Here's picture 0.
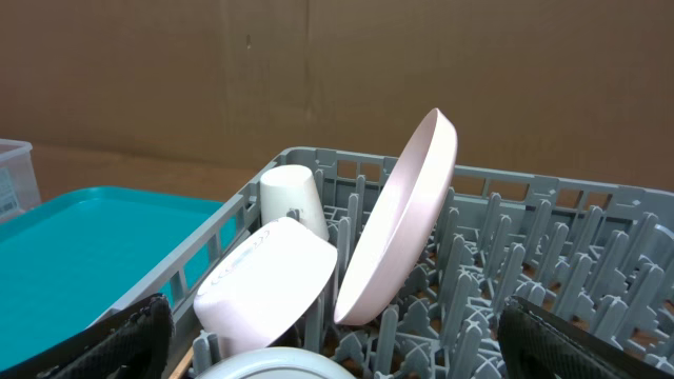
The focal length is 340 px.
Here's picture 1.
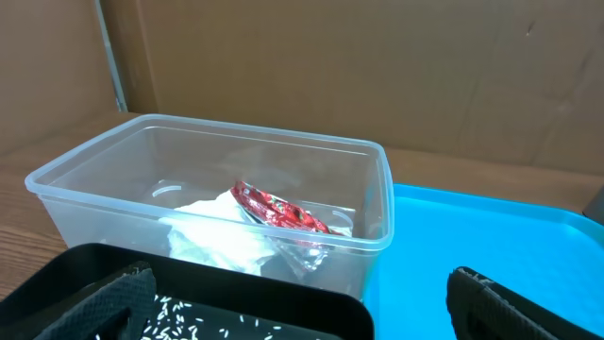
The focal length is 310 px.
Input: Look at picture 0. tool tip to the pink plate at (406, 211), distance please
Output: about 10 centimetres
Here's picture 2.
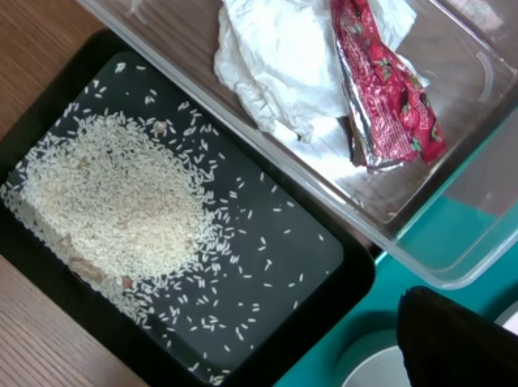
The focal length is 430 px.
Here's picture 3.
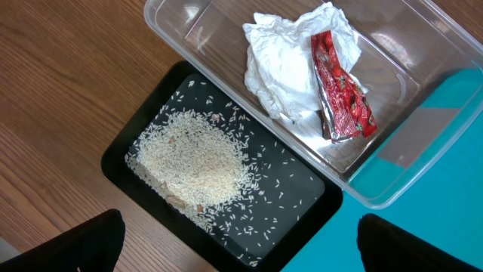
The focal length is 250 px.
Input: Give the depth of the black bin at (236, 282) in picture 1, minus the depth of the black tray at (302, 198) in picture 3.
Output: -9 centimetres
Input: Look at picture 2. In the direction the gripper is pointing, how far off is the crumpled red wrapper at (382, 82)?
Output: about 21 centimetres
